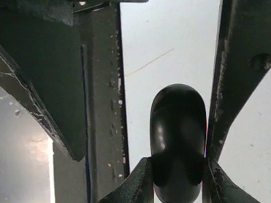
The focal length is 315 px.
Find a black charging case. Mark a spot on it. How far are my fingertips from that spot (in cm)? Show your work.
Where the fingertips would meet: pixel (179, 165), depth ≈ 14.9 cm
Black charging case: pixel (178, 128), depth ≈ 12.6 cm
Ahead = object depth − fingertip depth = 12.6 − 14.9 = -2.3 cm
Right of the fingertips ≈ 0.0 cm
Down from the fingertips ≈ -1.7 cm
Distance = √(ahead² + right² + down²) = √((-2.3)² + 0.0² + (-1.7)²) = 2.9 cm
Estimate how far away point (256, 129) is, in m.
0.35
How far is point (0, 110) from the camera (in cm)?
49.5
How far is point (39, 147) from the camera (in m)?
0.46
